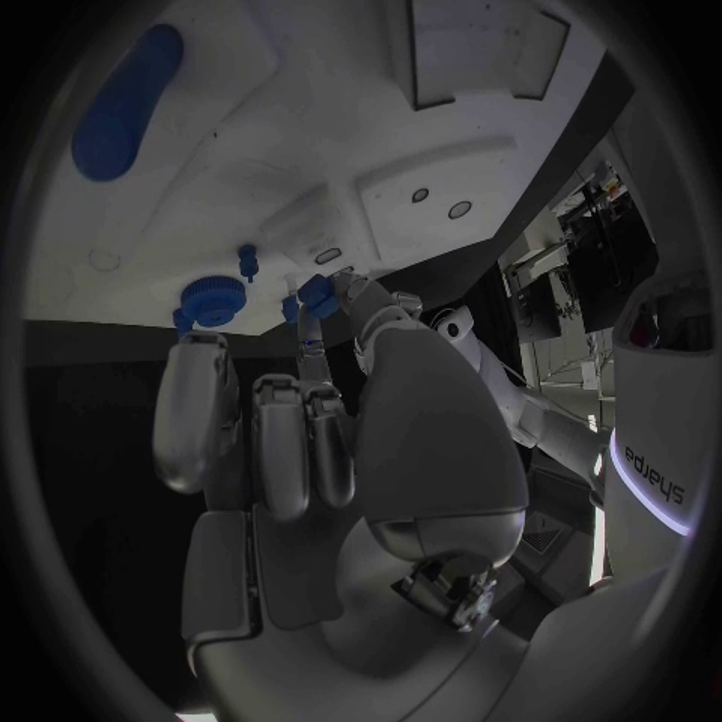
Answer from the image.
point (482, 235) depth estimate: 0.21m.
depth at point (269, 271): 0.17m.
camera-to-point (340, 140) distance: 0.08m.
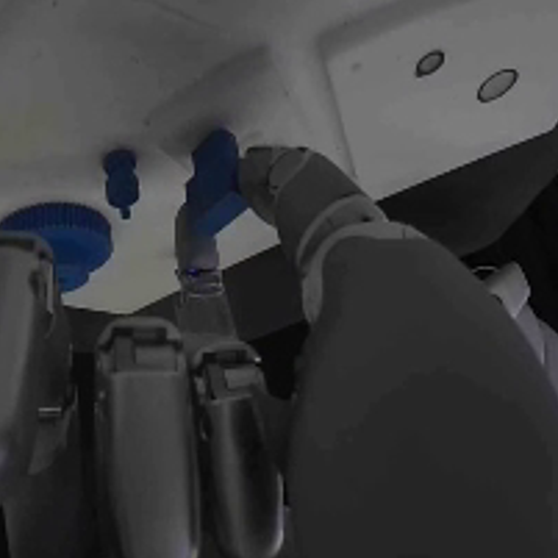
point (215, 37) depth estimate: 0.11m.
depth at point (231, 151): 0.14m.
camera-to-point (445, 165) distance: 0.24m.
